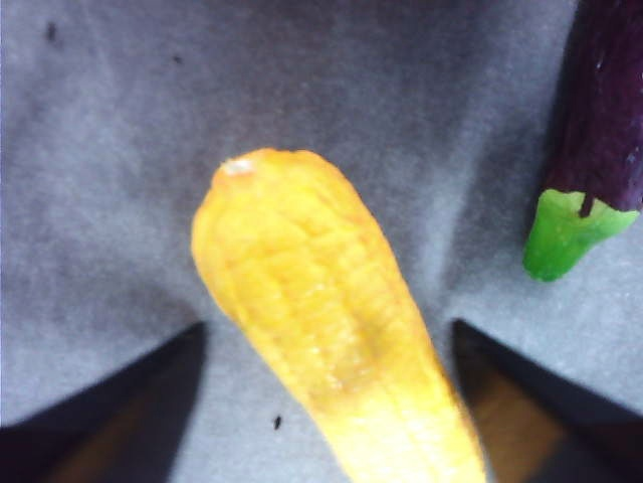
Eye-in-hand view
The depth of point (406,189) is 14.1 cm.
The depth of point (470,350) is 13.7 cm.
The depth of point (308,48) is 12.5 cm.
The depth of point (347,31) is 12.6 cm.
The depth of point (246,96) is 12.4 cm.
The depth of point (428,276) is 15.0 cm.
